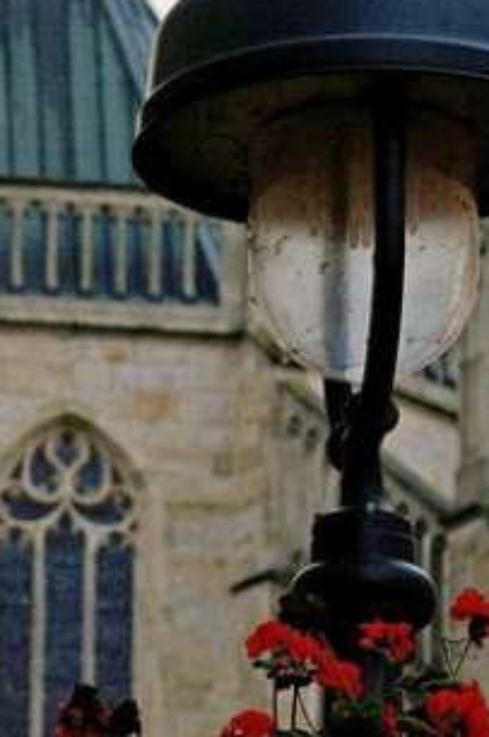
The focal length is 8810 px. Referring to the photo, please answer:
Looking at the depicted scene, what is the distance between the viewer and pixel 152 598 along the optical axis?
7691 cm

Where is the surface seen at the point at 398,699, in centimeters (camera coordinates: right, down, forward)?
(17, 37, 991)

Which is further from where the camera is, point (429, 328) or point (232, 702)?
point (232, 702)

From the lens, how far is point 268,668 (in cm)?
993

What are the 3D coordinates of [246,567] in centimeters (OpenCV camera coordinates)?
(2, 174, 7696)

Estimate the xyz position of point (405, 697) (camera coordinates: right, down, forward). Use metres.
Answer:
(0.19, 0.38, 10.13)

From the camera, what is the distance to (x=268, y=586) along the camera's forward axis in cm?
7621

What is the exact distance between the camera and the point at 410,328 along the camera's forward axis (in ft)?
33.6

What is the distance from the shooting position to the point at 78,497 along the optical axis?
3069 inches

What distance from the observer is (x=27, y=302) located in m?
78.1

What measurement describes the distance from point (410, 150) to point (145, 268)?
68073 millimetres

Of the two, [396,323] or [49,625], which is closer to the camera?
[396,323]

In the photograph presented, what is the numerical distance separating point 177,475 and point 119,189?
2.59m

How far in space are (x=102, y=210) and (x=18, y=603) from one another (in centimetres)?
375

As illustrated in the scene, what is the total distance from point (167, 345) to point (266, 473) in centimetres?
203

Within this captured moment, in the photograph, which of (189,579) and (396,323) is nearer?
(396,323)

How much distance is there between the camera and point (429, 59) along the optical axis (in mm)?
9870

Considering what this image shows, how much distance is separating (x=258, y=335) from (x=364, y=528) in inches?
2671

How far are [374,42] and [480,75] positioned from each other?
15 centimetres

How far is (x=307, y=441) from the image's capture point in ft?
253

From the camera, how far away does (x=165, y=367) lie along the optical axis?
78.2 m
